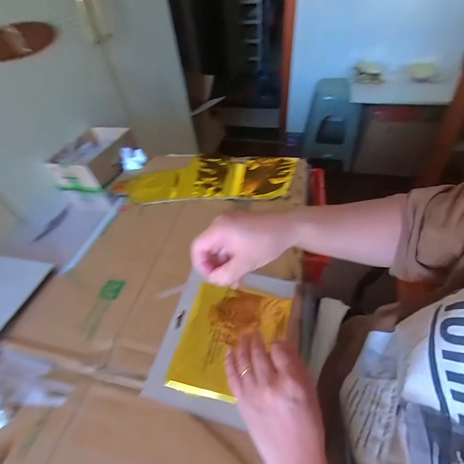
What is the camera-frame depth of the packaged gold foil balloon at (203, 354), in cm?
33.6
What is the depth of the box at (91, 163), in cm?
62.7
